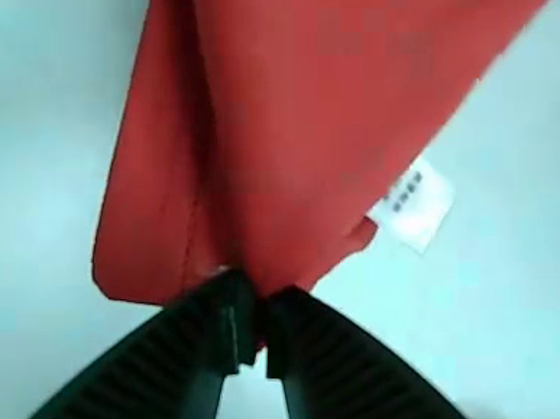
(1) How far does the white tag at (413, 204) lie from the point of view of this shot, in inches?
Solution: approximately 8.8 inches
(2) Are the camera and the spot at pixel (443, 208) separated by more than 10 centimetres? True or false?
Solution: true
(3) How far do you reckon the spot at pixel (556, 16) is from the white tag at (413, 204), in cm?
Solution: approximately 7.4 centimetres
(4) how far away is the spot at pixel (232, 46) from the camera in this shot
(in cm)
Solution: approximately 14.8 centimetres
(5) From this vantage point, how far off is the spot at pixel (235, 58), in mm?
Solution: approximately 148 millimetres
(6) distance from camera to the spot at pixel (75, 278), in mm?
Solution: approximately 240 millimetres
